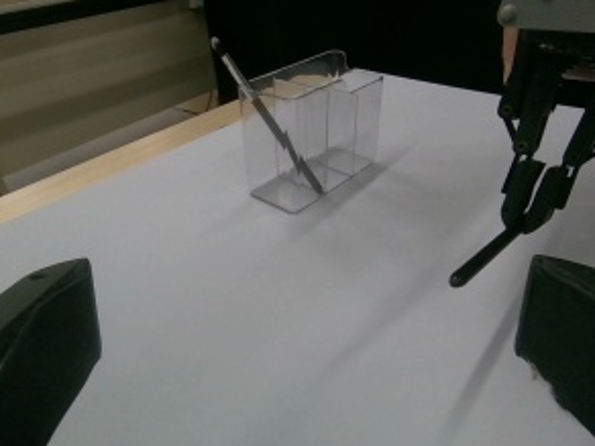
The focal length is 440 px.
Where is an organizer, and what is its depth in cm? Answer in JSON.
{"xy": [320, 96], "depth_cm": 33.8}
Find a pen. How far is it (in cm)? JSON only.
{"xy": [282, 137], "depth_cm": 34.3}
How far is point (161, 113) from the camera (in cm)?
171.1
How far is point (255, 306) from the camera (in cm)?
29.5
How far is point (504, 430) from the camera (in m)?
0.216
